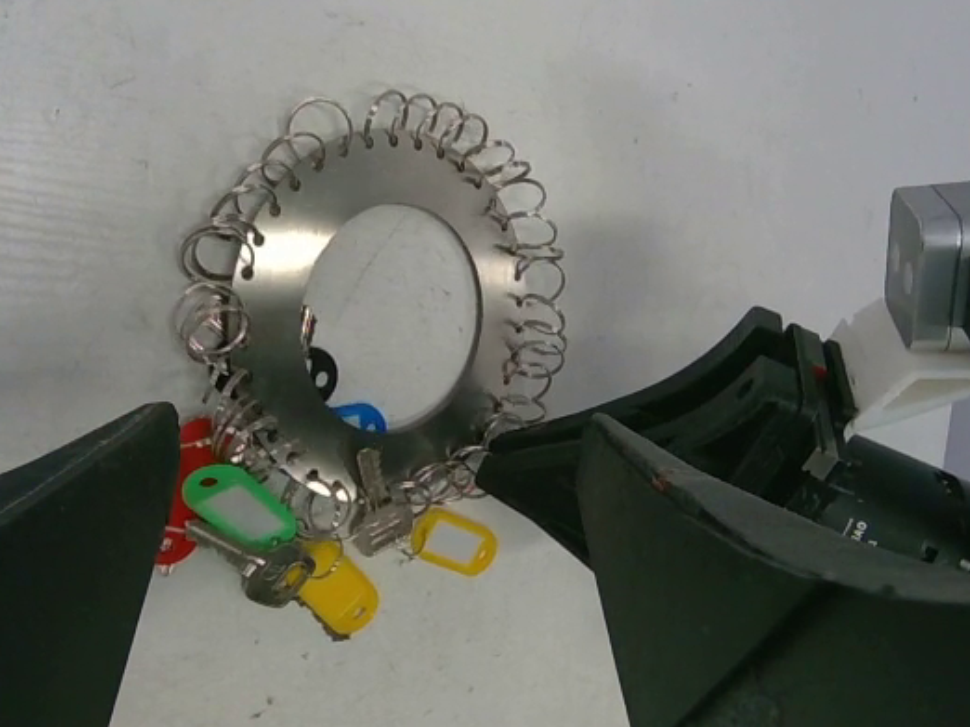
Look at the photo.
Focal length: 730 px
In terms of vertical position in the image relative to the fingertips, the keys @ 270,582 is further down.
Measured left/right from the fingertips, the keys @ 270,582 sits 0.040 m to the left.
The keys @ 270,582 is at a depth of 0.255 m.
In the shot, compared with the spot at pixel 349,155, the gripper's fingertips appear lower.
